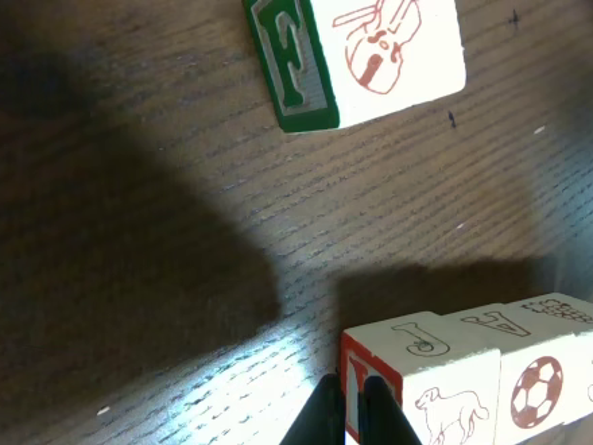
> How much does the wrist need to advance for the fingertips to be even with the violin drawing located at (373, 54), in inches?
~0.5 in
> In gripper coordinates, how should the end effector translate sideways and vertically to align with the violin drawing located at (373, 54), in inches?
0.2 in to the right / 2.7 in up
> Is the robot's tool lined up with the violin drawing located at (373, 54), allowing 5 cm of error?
no
